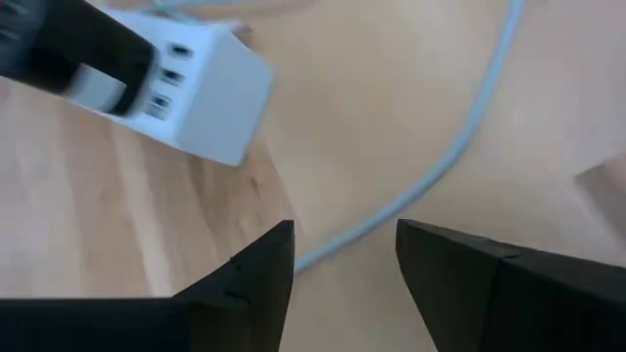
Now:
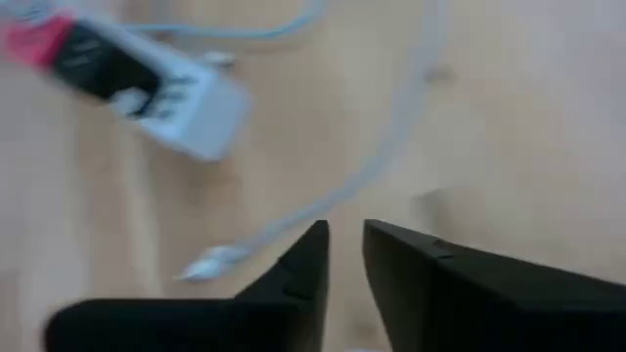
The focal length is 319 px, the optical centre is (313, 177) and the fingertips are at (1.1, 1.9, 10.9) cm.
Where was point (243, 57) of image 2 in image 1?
[258, 23]
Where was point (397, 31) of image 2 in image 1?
out of view
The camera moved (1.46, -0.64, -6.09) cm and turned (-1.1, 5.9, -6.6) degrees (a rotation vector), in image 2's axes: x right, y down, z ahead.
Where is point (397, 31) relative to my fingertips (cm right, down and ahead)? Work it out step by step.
Match in image 1: out of view, so can't triangulate
Depth ≈ 18.4 cm
Right of the camera = (x - centre x) * depth / focal length = (397 - 313) * 18.4 / 319 = 4.8 cm
Down from the camera = (y - centre y) * depth / focal length = (31 - 177) * 18.4 / 319 = -8.4 cm
Offset = (right, down, depth) - fingertips = (4.8, -8.4, 18.4) - (1.1, 1.9, 10.9) = (3.7, -10.3, 7.5) cm
Would the fingertips close on that exact spot? no
